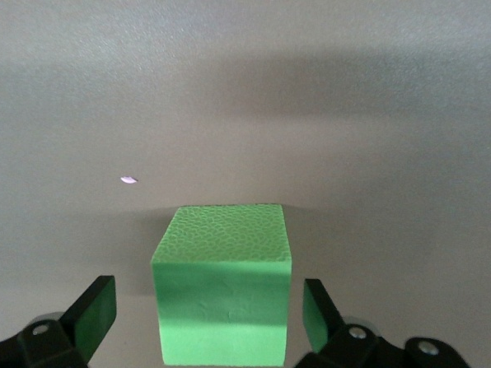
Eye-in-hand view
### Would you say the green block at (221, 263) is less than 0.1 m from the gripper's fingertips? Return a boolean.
True

